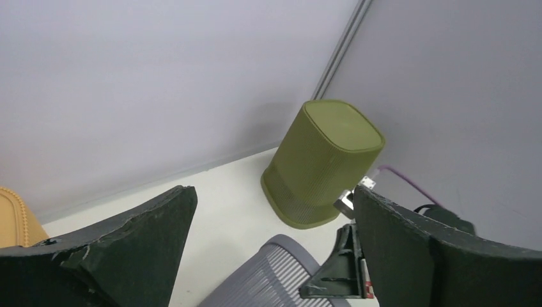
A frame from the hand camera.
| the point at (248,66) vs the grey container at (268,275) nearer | grey container at (268,275) |
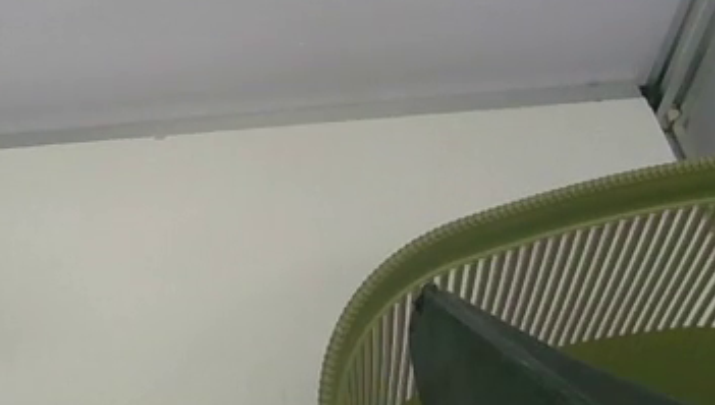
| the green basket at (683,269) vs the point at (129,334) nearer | green basket at (683,269) |
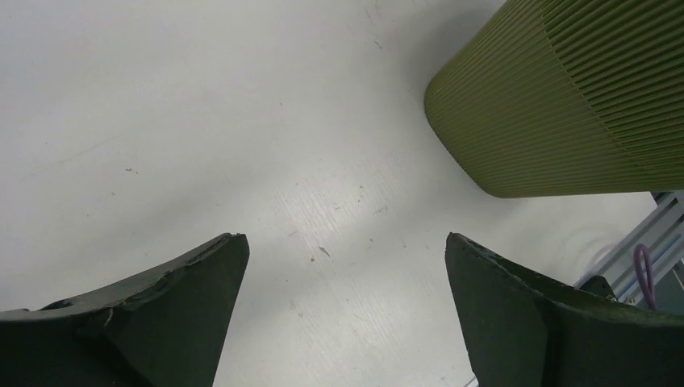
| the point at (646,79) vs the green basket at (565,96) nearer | point at (646,79) |
